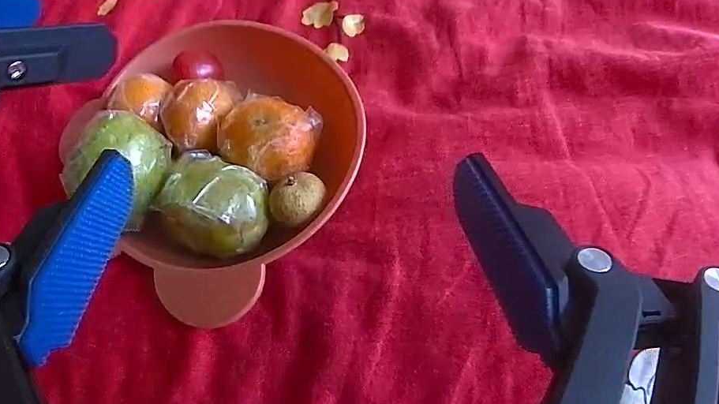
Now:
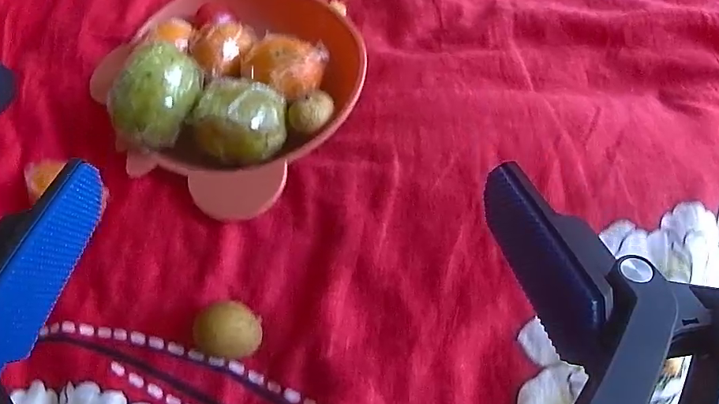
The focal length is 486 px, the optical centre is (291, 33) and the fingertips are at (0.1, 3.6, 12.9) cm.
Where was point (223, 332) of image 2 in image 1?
out of view
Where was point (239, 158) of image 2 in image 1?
[211, 252]
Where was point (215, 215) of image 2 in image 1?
[183, 320]
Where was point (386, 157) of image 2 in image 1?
[386, 257]
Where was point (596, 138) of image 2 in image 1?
[644, 225]
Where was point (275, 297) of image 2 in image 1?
out of view
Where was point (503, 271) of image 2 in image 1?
out of view
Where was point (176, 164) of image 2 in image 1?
[142, 253]
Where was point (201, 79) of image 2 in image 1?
[169, 152]
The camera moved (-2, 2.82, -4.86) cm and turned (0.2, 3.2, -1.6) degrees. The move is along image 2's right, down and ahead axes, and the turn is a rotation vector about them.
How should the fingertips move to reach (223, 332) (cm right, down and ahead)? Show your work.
In image 1: out of view, so can't triangulate
Depth: about 15.9 cm
Right of the camera: about -2.6 cm
Down from the camera: about 11.5 cm
Offset = (right, down, depth) - fingertips = (-2.6, 11.5, 15.9) - (0.1, 3.6, 12.9) = (-2.7, 7.9, 3.0) cm
If I closed now, would that point be between the fingertips? no
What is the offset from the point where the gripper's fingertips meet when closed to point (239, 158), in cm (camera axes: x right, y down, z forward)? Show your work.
In image 1: (211, 252)
Lens distortion: too large to triangulate
Depth: about 22.5 cm
Right of the camera: about -2.5 cm
Down from the camera: about 6.0 cm
Offset = (right, down, depth) - fingertips = (-2.5, 6.0, 22.5) - (0.1, 3.6, 12.9) = (-2.6, 2.4, 9.6) cm
If I closed now, would that point be between the fingertips? no
